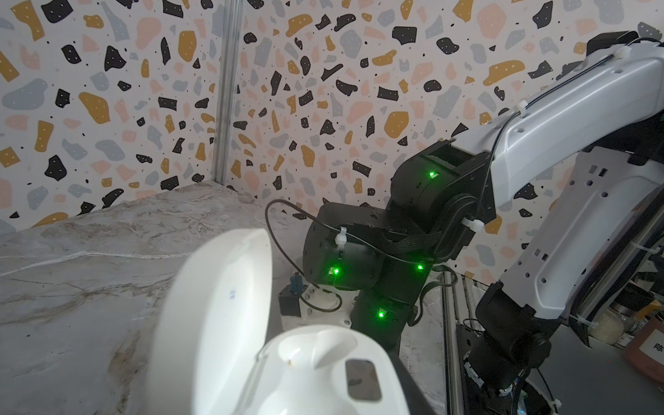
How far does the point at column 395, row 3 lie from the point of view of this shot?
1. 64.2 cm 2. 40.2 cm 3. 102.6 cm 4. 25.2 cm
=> 1
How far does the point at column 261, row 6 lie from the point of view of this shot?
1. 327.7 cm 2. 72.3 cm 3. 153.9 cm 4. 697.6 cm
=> 2
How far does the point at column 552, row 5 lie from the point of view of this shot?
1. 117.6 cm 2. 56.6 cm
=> 2
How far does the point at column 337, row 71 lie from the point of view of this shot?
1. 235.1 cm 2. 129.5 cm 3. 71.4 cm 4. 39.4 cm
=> 3
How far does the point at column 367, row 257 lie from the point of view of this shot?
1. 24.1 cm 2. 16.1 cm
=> 1
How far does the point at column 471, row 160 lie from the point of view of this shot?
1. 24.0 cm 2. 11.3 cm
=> 1
